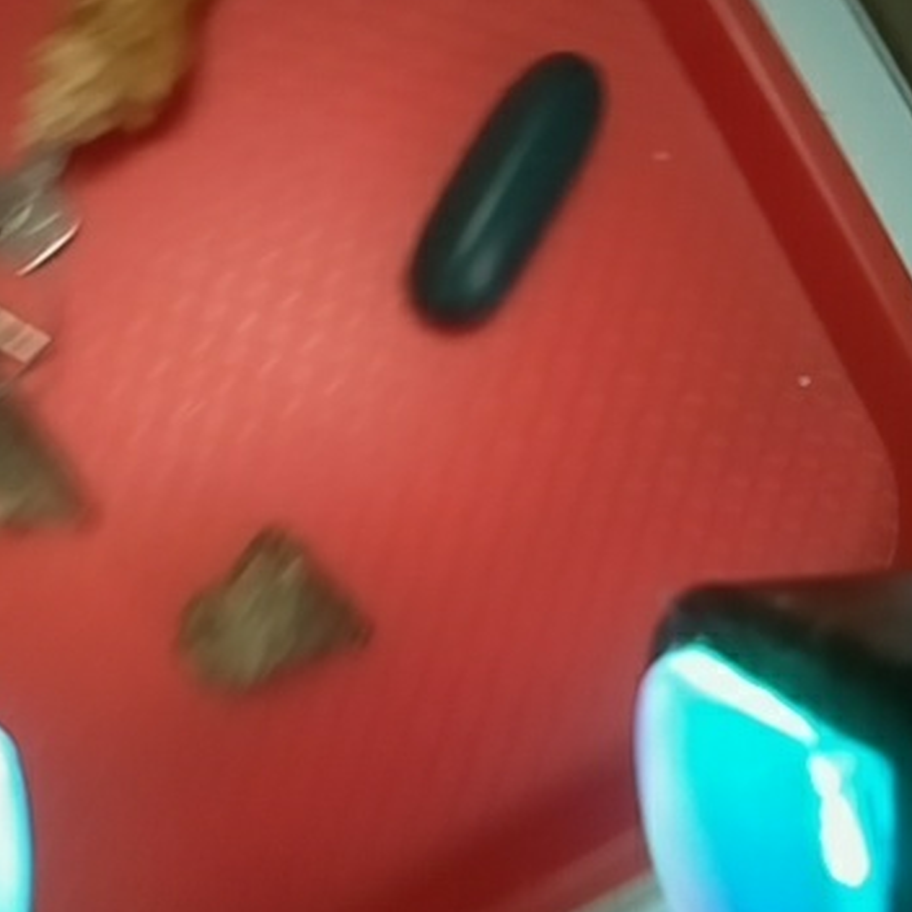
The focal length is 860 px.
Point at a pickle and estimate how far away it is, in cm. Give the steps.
Pixel: (506, 187)
Edges: (431, 323), (583, 57)
Span in pixels = √((583 − 431)² + (323 − 57)²) = 306 px
Actual span ≈ 7.9 cm
Depth = focal length × actual span / span in pixels = 860 × 7.9 / 306 = 22.2 cm
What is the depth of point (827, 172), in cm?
21.3
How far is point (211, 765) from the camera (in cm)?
21.6
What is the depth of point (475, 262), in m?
0.215
